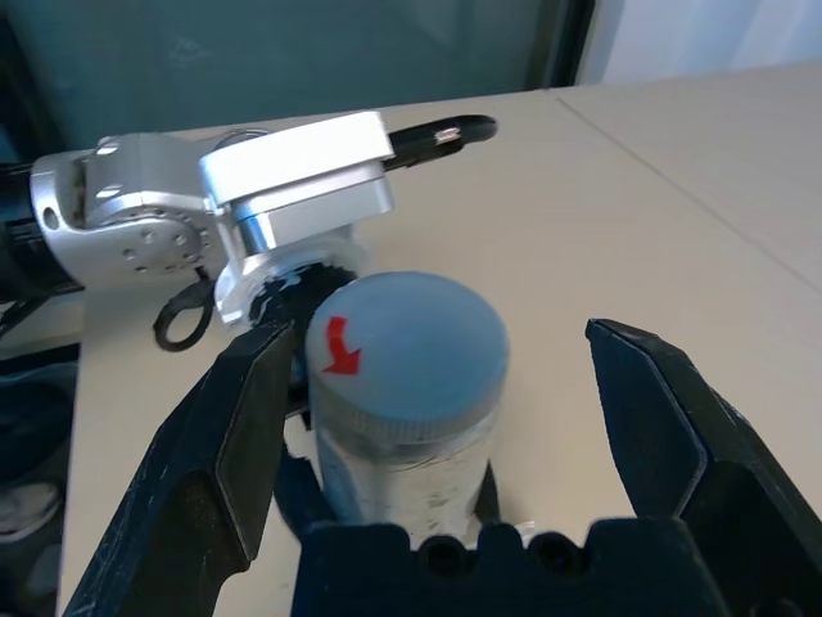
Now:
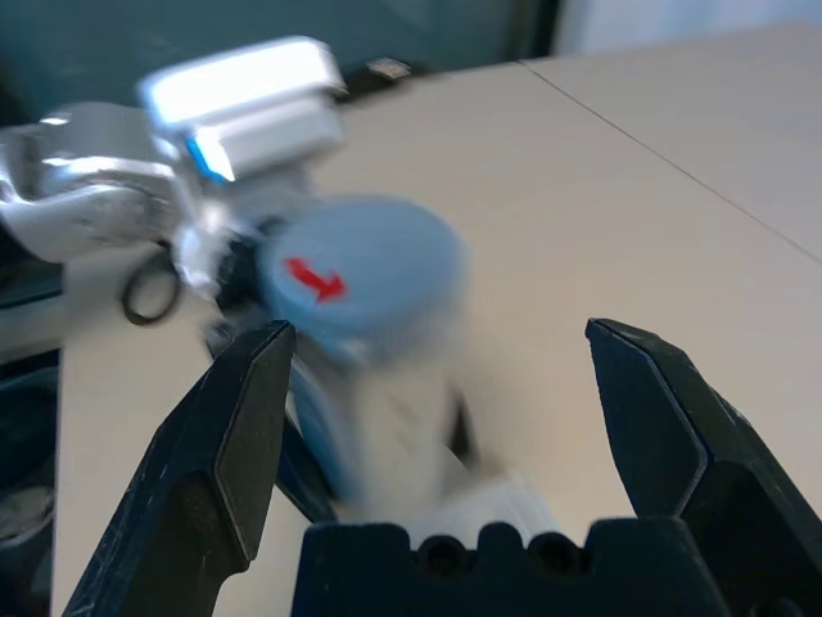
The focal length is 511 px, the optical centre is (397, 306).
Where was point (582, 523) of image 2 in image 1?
hidden
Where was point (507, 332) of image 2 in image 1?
[525, 373]
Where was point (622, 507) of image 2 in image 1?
hidden
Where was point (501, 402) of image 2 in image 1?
[516, 447]
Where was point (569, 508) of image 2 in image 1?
hidden
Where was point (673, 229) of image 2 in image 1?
[695, 274]
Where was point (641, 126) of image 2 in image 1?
[665, 164]
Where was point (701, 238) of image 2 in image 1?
[723, 285]
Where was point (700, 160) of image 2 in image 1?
[723, 202]
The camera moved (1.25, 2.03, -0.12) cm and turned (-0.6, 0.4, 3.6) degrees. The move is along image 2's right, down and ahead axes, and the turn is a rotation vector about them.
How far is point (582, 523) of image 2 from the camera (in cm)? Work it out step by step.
Match in image 1: hidden, so can't triangulate
Estimated depth ≈ 27.0 cm
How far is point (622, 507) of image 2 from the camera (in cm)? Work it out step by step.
Match in image 1: hidden, so can't triangulate
Estimated depth ≈ 27.8 cm
